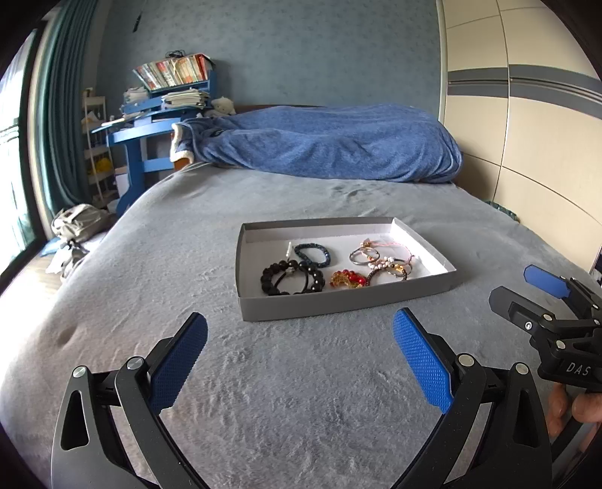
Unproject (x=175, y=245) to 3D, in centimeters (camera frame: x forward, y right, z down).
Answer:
(37.4, -22.5, -0.6)

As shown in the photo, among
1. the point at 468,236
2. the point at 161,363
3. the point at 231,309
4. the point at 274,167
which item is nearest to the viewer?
the point at 161,363

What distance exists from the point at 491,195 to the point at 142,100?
2.599 meters

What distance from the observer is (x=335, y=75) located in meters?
1.397

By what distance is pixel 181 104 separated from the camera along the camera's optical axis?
961 millimetres

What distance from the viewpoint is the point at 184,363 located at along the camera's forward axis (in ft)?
0.264

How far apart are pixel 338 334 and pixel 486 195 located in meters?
1.673

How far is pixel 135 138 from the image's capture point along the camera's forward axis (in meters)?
1.154

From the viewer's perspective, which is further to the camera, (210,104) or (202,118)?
(210,104)

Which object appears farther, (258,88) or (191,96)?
(258,88)

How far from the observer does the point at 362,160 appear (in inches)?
36.70

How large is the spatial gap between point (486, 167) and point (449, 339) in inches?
64.49

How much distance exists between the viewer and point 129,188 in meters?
1.412

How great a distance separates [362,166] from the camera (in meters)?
0.932

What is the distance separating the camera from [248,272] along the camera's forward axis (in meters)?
0.317

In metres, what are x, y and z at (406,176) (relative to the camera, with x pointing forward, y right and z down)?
(0.907, 0.461, -0.317)

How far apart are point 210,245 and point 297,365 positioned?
267mm

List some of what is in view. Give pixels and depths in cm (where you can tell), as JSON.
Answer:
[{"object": "rumpled blue blanket", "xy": [327, 147], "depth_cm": 92.9}, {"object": "shallow grey tray", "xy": [338, 298], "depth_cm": 24.2}, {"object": "grey bed cover", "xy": [301, 394], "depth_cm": 16.9}, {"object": "dark blue bracelet", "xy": [313, 254]}, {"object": "black bead bracelets", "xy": [291, 277]}]
